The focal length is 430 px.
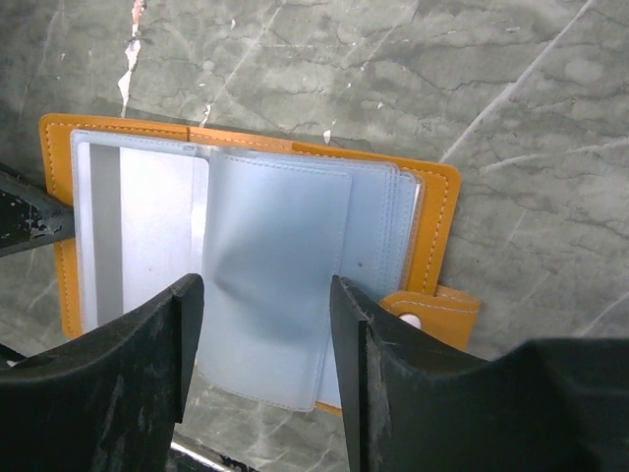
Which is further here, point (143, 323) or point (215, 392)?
point (215, 392)

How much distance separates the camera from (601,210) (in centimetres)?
14.4

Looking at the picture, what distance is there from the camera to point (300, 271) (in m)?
0.158

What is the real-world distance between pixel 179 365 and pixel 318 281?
0.061 m

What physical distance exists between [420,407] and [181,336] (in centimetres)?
7.9

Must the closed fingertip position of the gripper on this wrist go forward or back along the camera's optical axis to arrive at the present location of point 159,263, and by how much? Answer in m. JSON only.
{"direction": "forward", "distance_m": 0.022}

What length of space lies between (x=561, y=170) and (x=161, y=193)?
140mm

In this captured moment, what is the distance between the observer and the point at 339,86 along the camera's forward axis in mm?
150

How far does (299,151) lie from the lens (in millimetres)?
154

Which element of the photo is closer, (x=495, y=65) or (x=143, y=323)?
(x=143, y=323)

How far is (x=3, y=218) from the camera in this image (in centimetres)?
15.4

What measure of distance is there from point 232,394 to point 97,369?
0.141m

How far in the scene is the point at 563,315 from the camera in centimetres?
15.6

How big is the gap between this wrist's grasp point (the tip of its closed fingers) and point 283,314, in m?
0.022

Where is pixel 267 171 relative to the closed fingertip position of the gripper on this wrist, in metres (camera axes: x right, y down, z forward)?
(0.001, -0.041, 0.002)

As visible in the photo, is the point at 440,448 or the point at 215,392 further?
the point at 215,392

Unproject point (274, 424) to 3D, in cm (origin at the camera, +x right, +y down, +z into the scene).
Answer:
(-1.9, 8.8, 19.8)

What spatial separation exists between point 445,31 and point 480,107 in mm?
27

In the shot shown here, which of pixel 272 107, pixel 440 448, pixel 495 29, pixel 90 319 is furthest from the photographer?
pixel 90 319

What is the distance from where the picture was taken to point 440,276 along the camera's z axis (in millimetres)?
161

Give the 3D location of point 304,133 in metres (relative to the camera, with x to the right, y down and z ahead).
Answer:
(-0.004, -0.038, 0.157)

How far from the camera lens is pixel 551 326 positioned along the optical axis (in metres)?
0.158

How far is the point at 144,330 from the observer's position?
9.3 cm

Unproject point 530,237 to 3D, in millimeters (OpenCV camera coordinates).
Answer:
(73, 0, 151)

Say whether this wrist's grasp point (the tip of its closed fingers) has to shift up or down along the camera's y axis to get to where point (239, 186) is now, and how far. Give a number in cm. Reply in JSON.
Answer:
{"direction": "up", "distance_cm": 3.6}

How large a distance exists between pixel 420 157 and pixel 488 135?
0.023 metres

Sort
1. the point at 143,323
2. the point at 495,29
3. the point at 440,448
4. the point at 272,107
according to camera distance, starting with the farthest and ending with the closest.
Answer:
the point at 272,107, the point at 495,29, the point at 143,323, the point at 440,448
